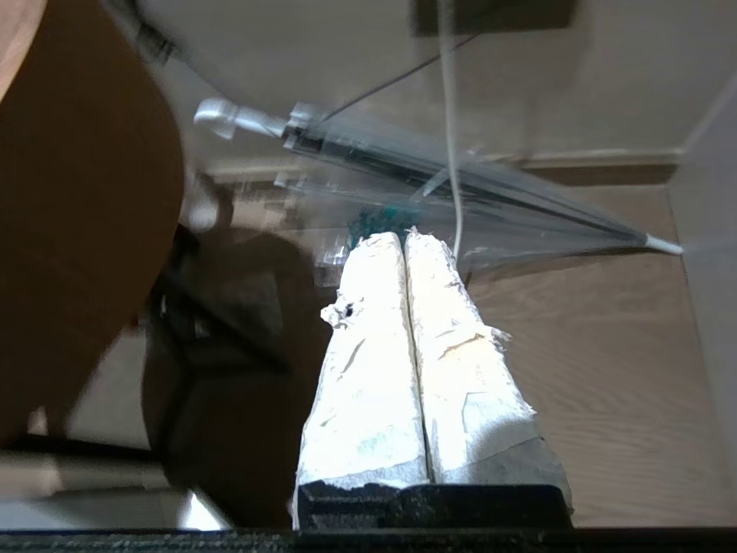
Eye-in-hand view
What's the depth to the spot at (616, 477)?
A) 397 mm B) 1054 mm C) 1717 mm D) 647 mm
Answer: D) 647 mm
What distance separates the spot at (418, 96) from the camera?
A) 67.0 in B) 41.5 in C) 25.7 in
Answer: C) 25.7 in
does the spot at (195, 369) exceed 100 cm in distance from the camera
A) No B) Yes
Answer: A) No
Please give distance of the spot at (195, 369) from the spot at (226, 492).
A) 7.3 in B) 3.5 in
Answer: A) 7.3 in
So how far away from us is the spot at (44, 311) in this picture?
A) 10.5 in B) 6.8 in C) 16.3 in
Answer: A) 10.5 in
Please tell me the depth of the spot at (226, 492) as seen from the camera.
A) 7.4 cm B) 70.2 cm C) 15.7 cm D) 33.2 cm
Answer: B) 70.2 cm
